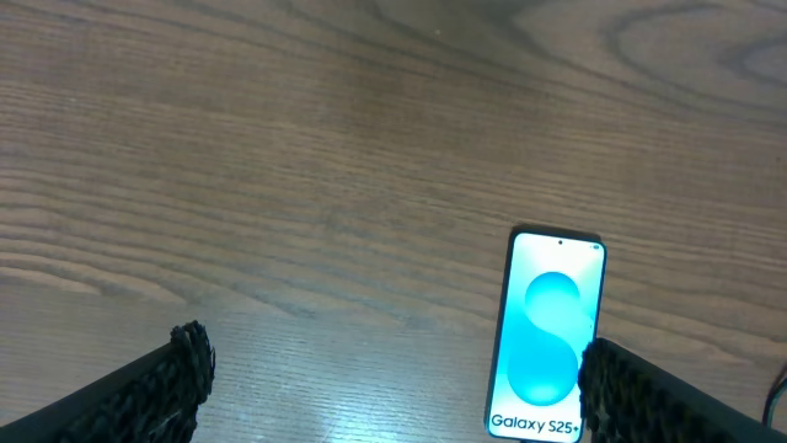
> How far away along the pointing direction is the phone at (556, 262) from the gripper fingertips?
Approximately 18.9 cm.
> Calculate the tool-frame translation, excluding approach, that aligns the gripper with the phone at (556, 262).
The alignment correction needed for the phone at (556, 262) in gripper coordinates is 12.2 cm right and 8.9 cm down.
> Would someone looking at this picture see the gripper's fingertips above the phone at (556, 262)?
No.
